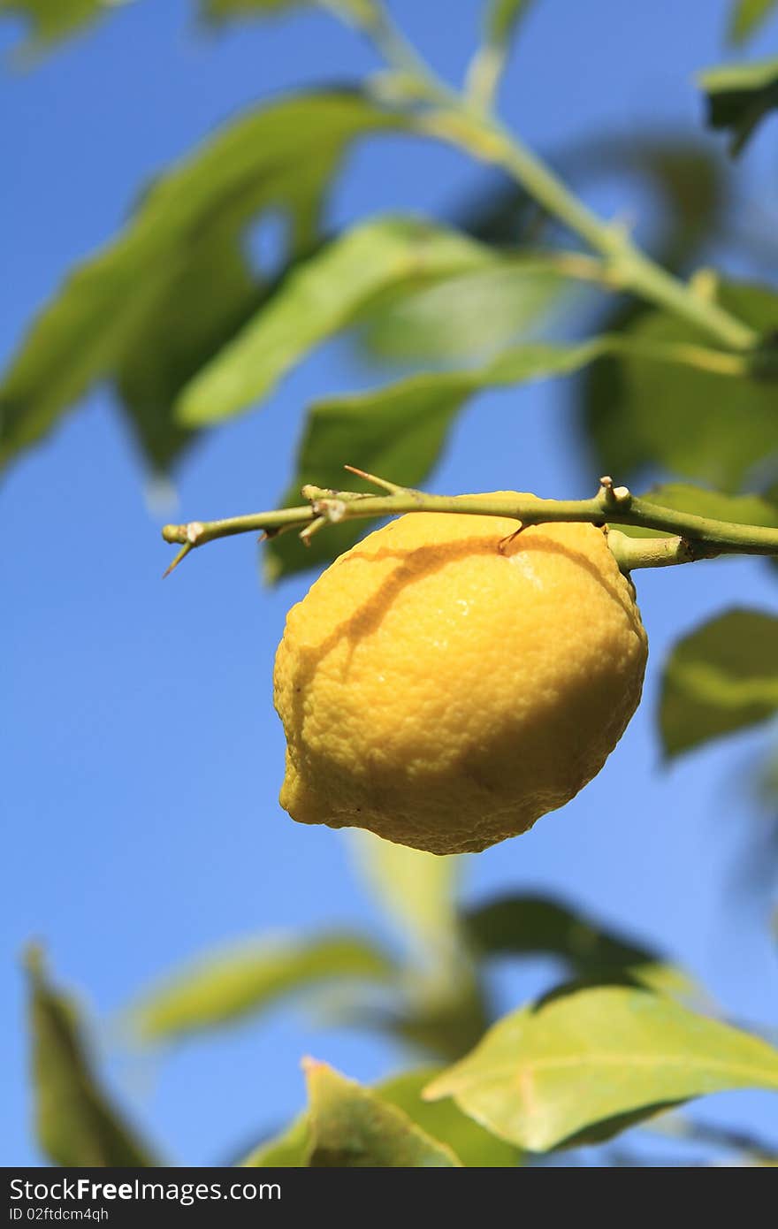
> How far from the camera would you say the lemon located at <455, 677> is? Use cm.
37.8 cm
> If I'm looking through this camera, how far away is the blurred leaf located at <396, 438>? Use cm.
50.8 cm
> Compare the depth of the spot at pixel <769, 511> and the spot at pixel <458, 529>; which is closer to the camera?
the spot at pixel <458, 529>
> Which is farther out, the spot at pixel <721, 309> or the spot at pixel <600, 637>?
the spot at pixel <721, 309>
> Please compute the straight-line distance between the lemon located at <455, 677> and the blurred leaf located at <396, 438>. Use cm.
14.2 cm
